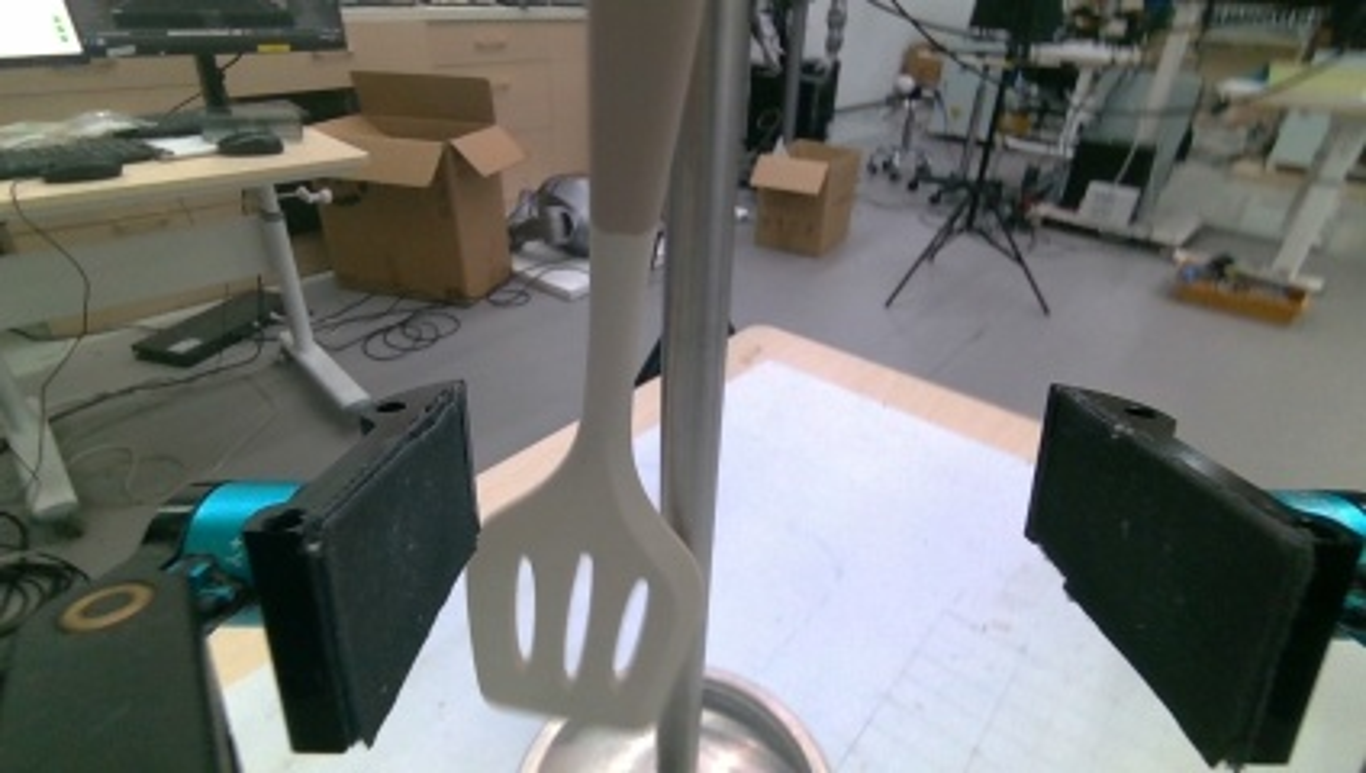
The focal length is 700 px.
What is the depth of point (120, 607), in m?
0.061
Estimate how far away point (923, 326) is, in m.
2.315
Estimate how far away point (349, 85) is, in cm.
228.2
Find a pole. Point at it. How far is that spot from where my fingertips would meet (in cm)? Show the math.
Where the fingertips would meet: at (742, 432), depth ≈ 11.4 cm
Pole: at (694, 323), depth ≈ 19.5 cm
Ahead = object depth - fingertip depth = 19.5 - 11.4 = 8.1 cm
Right of the fingertips ≈ -0.7 cm
Down from the fingertips ≈ -2.5 cm
Distance = sqrt(ahead^2 + right^2 + down^2) = sqrt(8.1^2 + (-0.7)^2 + (-2.5)^2) = 8.5 cm
